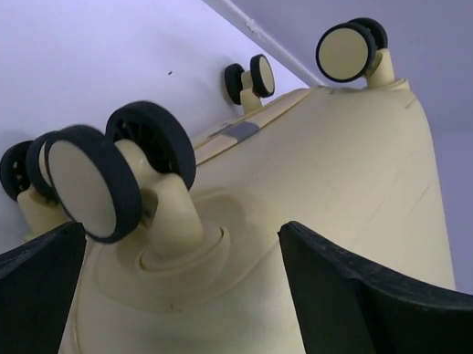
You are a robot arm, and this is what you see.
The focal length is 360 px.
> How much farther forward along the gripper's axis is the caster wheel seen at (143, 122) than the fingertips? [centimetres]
4 centimetres.
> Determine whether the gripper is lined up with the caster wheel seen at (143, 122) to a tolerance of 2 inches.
Yes.
